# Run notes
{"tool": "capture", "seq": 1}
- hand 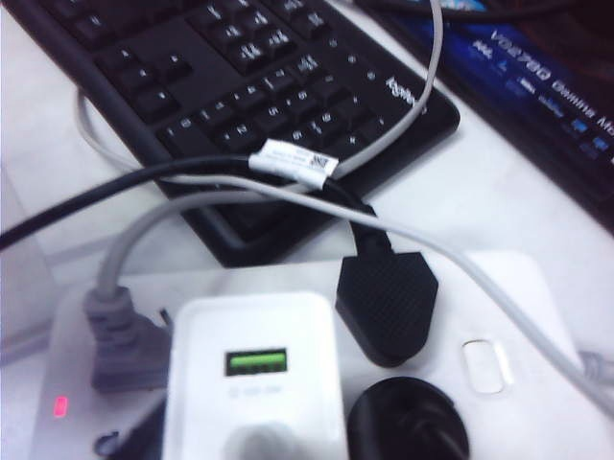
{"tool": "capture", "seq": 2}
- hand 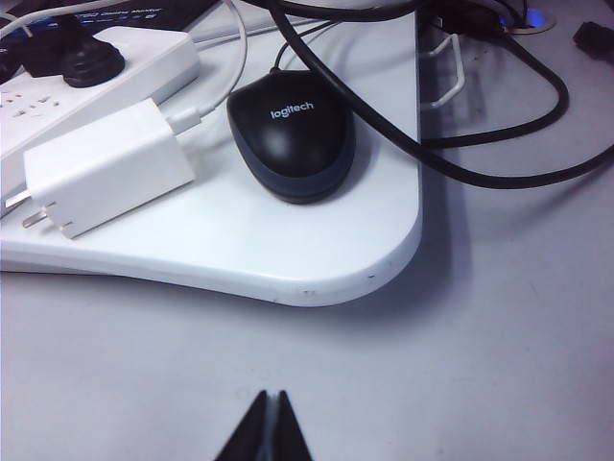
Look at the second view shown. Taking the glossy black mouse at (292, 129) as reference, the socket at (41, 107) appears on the left side in the photo.
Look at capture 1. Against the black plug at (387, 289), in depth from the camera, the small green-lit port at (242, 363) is closer.
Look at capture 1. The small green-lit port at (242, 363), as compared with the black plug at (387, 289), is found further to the left in the image.
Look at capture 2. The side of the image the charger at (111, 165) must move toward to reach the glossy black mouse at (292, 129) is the right.
